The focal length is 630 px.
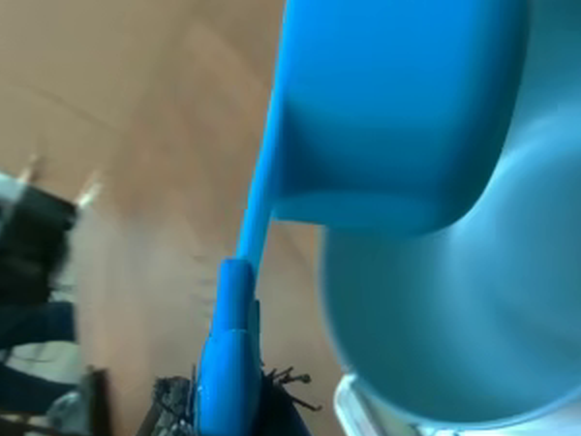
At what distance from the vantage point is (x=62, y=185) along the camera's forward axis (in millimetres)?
1040

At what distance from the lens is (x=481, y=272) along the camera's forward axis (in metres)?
0.300

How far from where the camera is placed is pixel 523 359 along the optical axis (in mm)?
269

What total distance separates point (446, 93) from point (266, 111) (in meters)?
0.526

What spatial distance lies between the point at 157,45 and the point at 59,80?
0.538 ft

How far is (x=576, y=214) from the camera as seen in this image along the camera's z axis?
273 millimetres

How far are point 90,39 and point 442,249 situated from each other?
30.81 inches

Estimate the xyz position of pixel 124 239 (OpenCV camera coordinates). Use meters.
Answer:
(-0.224, 0.028, 0.835)

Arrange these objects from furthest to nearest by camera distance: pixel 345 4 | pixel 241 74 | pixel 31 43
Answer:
pixel 31 43 → pixel 241 74 → pixel 345 4

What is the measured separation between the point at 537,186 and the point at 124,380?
506 millimetres

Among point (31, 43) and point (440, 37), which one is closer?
point (440, 37)

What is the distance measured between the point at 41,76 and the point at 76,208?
0.834 feet

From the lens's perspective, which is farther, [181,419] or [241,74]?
[241,74]

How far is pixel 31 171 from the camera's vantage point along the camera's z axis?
39.86 inches

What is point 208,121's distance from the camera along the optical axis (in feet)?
2.470

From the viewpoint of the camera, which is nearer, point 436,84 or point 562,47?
point 436,84

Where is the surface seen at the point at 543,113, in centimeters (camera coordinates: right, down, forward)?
(10.9, -4.6, 28.0)

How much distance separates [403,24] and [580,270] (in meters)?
0.188

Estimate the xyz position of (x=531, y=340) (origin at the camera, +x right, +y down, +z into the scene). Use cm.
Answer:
(10.0, 5.0, 27.3)

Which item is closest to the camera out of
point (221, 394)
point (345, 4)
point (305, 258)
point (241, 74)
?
point (221, 394)

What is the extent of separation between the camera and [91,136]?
101.4 centimetres

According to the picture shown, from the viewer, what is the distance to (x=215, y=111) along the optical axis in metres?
0.743

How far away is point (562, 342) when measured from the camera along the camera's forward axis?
0.864 ft
